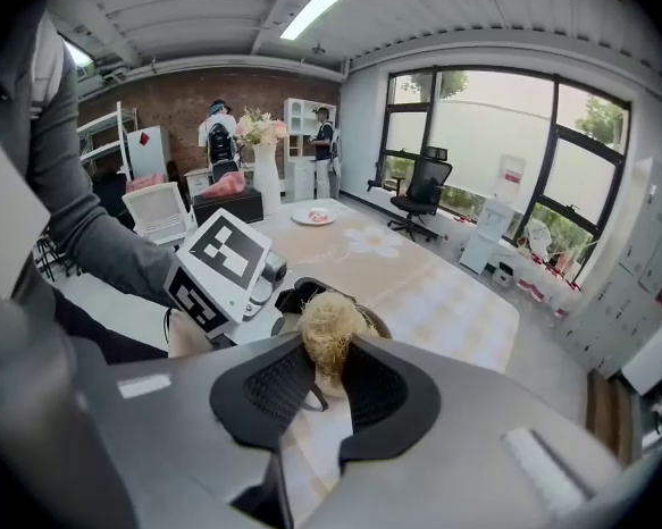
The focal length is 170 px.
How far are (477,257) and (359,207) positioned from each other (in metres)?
2.174

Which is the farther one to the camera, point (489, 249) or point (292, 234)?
point (489, 249)

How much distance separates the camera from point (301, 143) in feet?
9.149

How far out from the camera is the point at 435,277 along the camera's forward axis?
1.180ft

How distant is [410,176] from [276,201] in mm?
2855

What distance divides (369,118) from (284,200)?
2237mm

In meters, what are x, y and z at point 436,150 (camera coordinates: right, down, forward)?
(1.363, -1.439, 1.713)

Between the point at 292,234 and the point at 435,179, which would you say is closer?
the point at 292,234

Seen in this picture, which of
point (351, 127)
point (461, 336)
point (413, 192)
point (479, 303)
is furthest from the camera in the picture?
point (351, 127)

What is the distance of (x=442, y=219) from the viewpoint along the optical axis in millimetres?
1860

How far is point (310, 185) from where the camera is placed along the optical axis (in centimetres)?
302.0

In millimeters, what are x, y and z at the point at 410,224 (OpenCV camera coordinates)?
(1065, -529, 2127)

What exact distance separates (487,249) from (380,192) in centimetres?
198.1

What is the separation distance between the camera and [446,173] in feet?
5.496

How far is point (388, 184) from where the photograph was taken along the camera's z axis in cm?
306.6

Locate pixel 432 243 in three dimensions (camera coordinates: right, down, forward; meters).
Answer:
(1.361, -0.267, 2.098)

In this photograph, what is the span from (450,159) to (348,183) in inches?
83.44

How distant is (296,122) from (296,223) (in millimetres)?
3167

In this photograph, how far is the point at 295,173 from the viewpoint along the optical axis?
2.736 meters

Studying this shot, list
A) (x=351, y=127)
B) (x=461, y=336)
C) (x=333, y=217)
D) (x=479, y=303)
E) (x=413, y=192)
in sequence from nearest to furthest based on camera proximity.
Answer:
(x=461, y=336), (x=479, y=303), (x=333, y=217), (x=413, y=192), (x=351, y=127)

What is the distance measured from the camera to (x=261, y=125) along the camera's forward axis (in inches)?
14.96

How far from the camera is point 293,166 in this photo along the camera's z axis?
2.687 m

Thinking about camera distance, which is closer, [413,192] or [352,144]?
[413,192]
